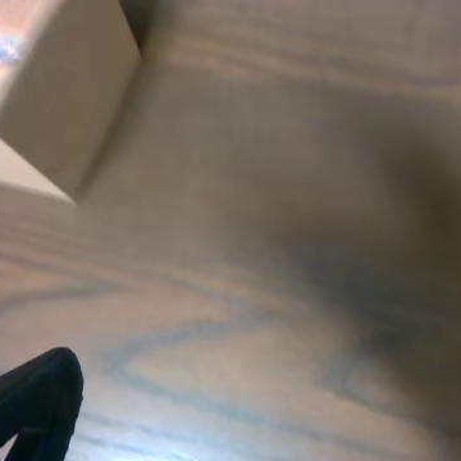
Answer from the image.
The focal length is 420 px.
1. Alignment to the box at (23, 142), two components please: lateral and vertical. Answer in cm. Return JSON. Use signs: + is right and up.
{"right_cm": -14.1, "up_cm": 2.0}
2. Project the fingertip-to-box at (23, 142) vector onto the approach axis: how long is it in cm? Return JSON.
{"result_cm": 15.3}
